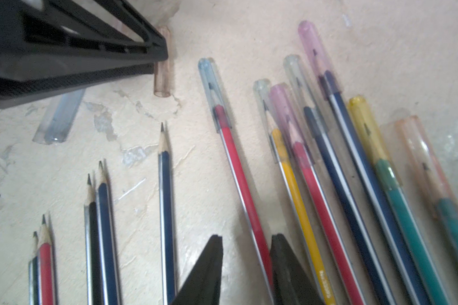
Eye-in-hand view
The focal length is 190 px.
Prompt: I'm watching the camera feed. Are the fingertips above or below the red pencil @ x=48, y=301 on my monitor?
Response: Above

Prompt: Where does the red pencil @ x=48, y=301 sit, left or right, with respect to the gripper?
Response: Left

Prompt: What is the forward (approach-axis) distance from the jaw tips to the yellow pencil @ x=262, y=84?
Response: 0.057 m

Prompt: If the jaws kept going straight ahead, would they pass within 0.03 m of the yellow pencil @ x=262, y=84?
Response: No

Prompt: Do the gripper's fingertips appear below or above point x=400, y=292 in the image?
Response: Above

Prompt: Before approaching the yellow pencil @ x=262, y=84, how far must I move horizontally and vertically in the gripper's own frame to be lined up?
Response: Right 0.008 m; up 0.063 m

